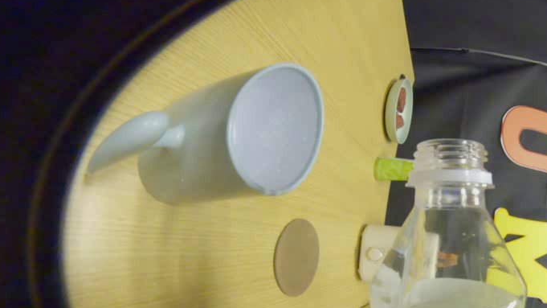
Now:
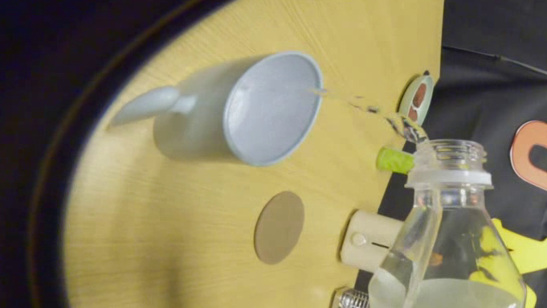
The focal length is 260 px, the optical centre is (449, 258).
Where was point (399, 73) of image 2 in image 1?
[378, 81]
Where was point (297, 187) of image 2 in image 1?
[305, 213]
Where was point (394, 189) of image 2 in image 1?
[395, 198]
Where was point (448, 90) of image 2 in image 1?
[427, 90]
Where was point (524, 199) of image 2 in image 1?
[525, 184]
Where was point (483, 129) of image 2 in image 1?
[470, 122]
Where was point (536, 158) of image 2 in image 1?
[527, 141]
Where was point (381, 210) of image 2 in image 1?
[388, 220]
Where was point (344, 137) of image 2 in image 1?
[338, 155]
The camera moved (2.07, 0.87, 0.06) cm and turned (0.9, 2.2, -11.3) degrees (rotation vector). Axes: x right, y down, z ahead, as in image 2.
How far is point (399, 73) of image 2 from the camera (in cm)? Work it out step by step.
Same point in image 1: (378, 81)
Lens distortion: too large to triangulate
Depth ≈ 44.2 cm
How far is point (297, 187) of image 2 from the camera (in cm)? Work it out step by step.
Same point in image 1: (305, 213)
Lens distortion: too large to triangulate
Depth ≈ 30.7 cm
